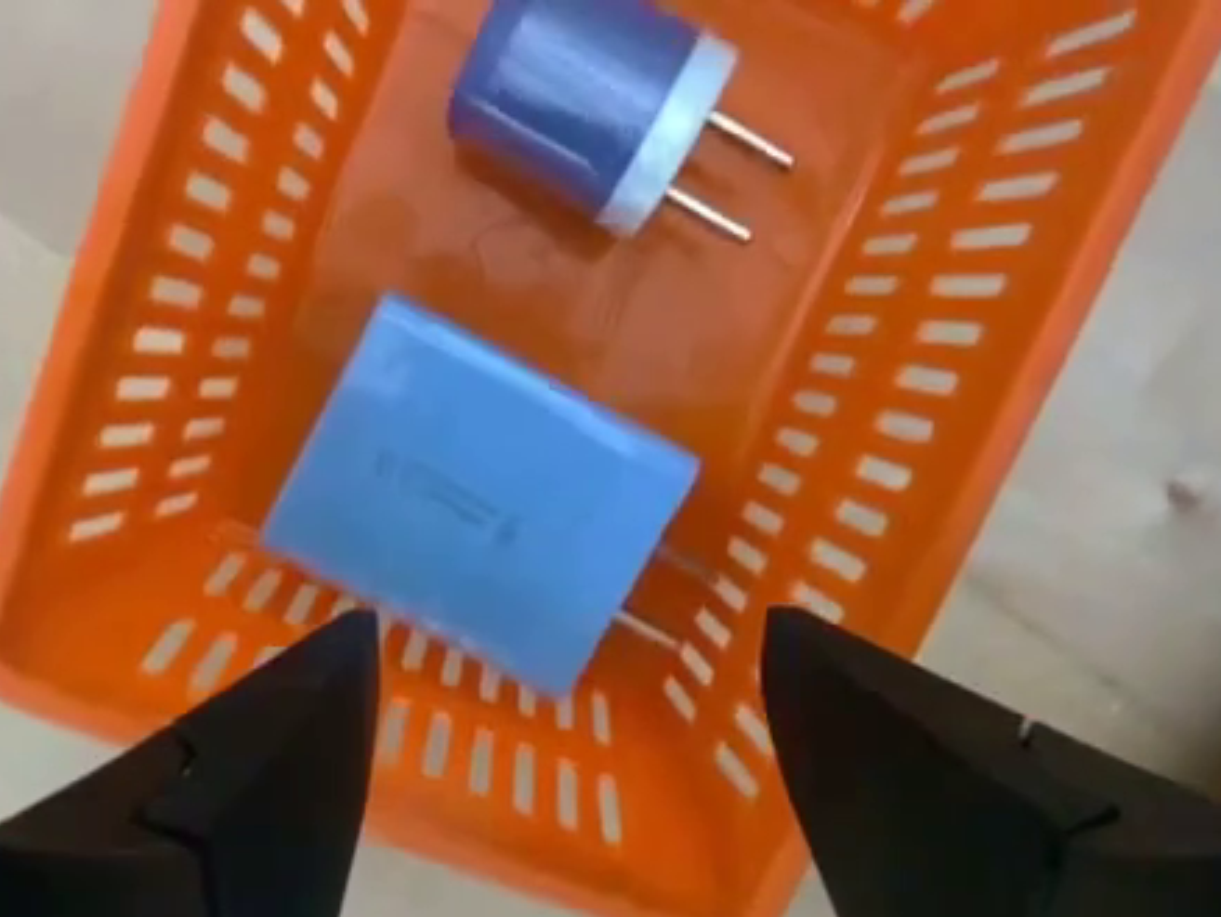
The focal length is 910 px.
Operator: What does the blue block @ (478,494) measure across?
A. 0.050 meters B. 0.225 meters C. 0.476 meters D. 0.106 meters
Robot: A.
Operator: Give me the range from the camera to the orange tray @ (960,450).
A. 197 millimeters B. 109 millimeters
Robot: B.
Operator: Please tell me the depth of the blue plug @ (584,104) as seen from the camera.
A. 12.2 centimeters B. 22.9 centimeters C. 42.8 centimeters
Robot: A.
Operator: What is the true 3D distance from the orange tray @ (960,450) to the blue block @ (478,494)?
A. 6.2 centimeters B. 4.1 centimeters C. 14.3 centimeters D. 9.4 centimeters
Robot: A.
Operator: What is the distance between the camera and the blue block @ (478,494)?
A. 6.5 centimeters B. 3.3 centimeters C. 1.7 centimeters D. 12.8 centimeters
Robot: D.
